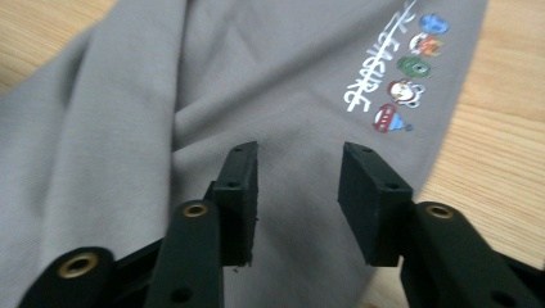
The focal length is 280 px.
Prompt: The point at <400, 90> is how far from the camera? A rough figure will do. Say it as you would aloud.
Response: one hundred fifty-seven millimetres

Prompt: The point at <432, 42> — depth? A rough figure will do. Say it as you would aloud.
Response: one hundred seventy-nine millimetres

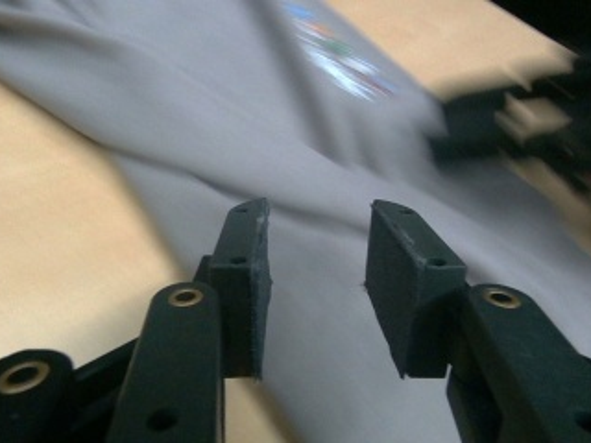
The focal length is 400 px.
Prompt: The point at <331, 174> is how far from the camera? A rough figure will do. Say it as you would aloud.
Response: two hundred fifteen millimetres

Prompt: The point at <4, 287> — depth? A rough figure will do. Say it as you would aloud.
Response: one hundred forty-eight millimetres

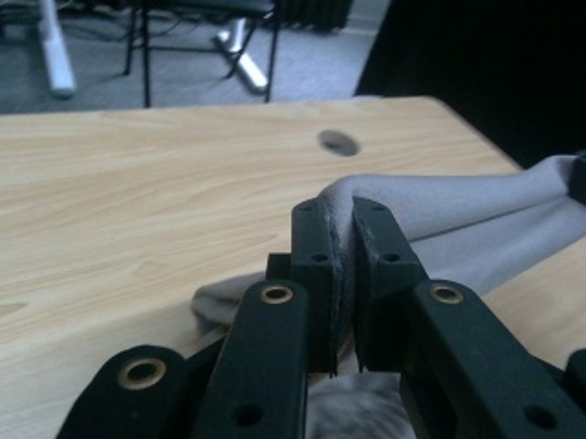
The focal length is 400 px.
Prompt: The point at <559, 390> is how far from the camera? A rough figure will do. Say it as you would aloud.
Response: fifty millimetres

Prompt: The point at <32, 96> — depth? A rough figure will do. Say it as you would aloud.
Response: one thousand three hundred eleven millimetres

